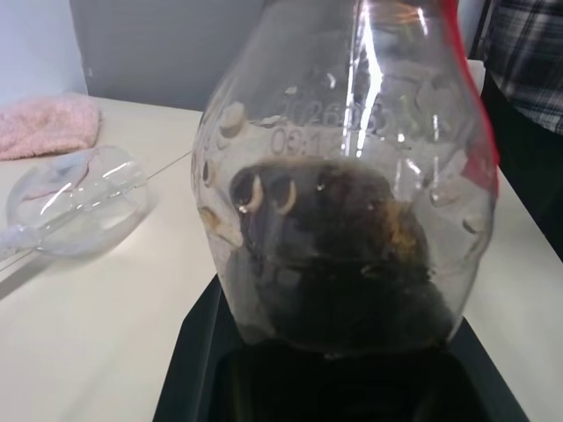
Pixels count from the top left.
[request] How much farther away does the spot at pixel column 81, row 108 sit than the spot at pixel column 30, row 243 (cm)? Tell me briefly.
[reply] About 28.7 cm.
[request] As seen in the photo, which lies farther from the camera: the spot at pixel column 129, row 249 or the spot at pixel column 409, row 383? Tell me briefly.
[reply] Looks like the spot at pixel column 129, row 249.
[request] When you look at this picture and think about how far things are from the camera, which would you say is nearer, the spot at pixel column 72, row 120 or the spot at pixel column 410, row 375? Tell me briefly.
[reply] The spot at pixel column 410, row 375 is nearer the lens.
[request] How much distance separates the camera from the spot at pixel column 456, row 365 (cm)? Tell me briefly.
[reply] It's about 6.0 cm away.
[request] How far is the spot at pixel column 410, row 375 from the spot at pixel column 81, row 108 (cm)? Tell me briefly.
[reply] I get 60.8 cm.
